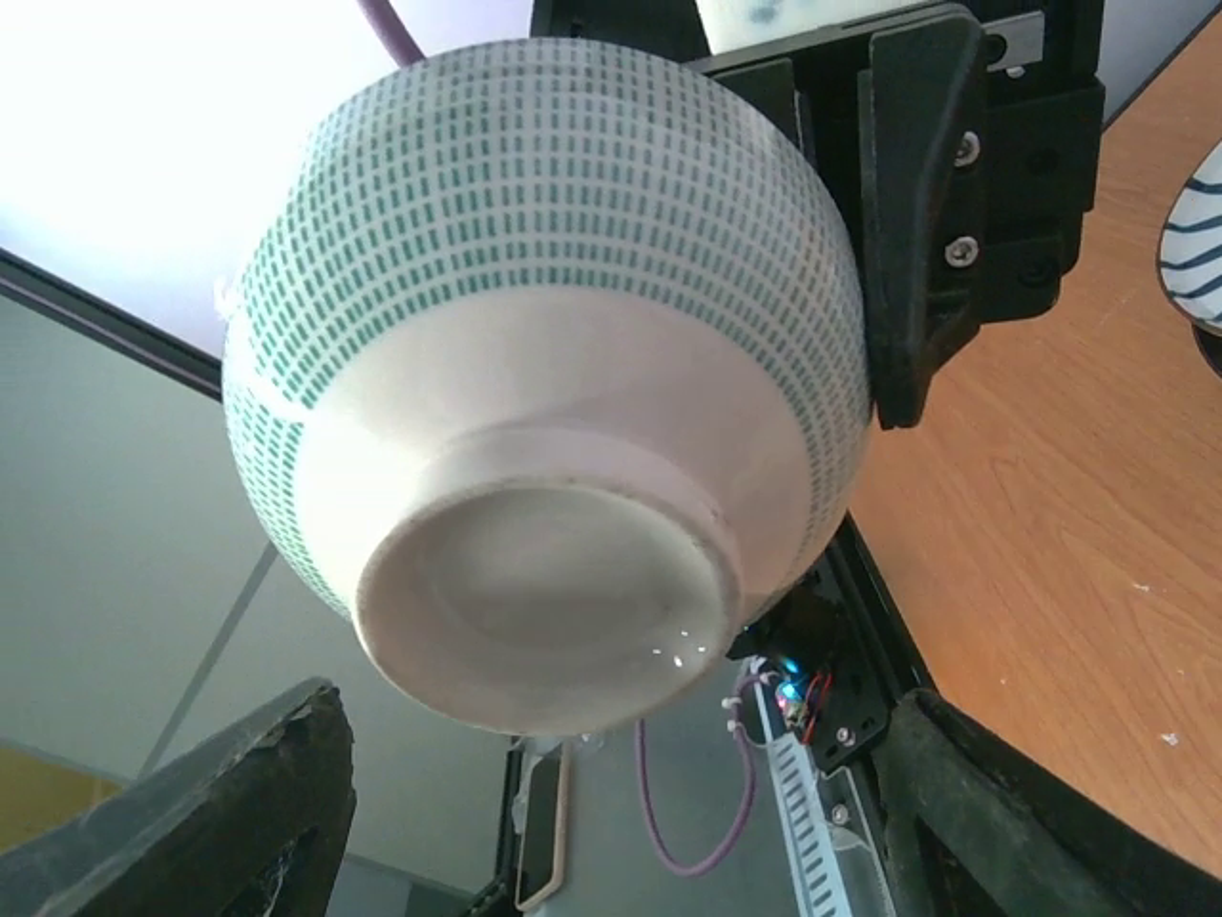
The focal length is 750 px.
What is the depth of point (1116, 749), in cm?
37.4
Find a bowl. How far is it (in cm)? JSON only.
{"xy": [548, 392], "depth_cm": 8.9}
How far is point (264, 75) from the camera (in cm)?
60.9
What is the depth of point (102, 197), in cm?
66.0
